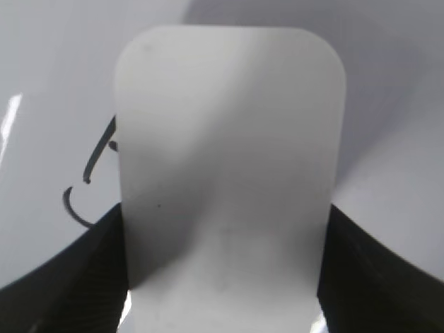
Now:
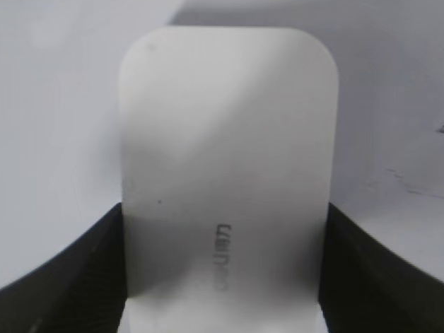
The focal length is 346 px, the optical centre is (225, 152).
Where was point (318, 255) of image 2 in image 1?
on the gripper
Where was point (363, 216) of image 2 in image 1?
[112, 197]
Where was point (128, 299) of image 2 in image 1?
moved
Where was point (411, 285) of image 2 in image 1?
on the gripper
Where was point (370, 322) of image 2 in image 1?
on the gripper
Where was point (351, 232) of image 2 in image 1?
on the gripper
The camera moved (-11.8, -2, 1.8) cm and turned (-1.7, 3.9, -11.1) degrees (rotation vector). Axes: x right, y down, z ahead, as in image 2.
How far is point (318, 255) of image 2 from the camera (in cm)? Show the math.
In image 1: it moves with the camera, so can't triangulate
Depth by eye ≈ 10.4 cm
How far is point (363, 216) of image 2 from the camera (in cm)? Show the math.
In image 1: (112, 197)
Lens distortion: small
With the camera's turn undone = (112, 197) rotated by (1.7, -3.9, 11.1) degrees = (80, 162)
Disparity in x = 80 − 363 = -283 px
Pixels from centre = 80 − 225 = -145 px
Depth = (focal length × move right − pixels from centre × move ahead) / disparity = (346 × (-11.8) − (-145) × 1.8) / (-283) = (-4082.8 − (-261)) / (-283) = -3821.8 / (-283) = 13.5 cm
